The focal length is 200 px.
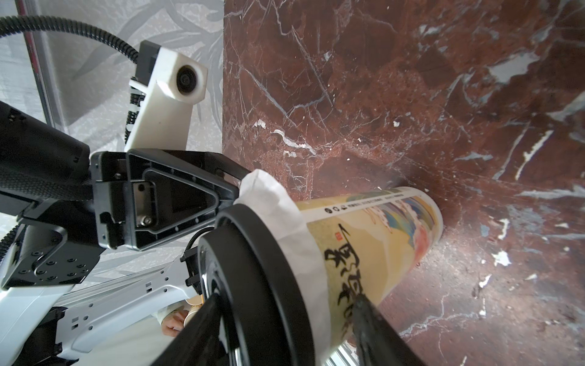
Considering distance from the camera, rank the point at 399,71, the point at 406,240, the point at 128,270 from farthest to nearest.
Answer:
1. the point at 128,270
2. the point at 399,71
3. the point at 406,240

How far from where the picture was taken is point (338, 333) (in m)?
0.085

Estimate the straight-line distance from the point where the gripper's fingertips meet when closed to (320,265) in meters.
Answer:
0.026

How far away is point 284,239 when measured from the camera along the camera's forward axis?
0.082m

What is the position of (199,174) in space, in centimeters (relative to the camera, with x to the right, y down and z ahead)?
(-5.5, -0.6, 13.0)

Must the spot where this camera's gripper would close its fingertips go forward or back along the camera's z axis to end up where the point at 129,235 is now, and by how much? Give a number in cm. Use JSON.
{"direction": "forward", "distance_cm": 4.7}

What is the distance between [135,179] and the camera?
0.135 meters

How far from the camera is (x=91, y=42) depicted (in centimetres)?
43.2

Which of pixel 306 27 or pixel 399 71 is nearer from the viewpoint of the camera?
pixel 399 71

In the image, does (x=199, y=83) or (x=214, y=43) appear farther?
(x=214, y=43)

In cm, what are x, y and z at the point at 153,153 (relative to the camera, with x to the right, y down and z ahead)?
(-8.9, -1.9, 13.7)

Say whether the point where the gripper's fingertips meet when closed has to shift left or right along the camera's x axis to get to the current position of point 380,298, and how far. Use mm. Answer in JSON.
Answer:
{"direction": "right", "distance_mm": 50}

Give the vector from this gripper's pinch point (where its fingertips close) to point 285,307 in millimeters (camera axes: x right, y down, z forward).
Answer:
(-1, -11, -24)

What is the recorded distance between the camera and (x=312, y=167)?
0.304 m

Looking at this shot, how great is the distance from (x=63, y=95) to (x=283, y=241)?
62.4 centimetres

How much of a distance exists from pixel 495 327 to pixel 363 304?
0.535ft

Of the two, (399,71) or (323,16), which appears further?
(323,16)

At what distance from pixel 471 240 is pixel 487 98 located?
0.330 ft

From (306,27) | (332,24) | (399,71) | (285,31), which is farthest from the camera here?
(285,31)

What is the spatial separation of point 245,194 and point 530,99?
0.615ft

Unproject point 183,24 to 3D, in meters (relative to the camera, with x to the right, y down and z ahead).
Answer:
(-0.252, -0.363, 0.503)

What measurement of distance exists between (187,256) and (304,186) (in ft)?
0.894

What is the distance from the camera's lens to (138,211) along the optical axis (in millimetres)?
138

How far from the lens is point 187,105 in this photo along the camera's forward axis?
0.181 meters

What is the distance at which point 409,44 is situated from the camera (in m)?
0.183

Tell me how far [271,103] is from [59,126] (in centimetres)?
47.4

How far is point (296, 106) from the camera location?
0.316 metres
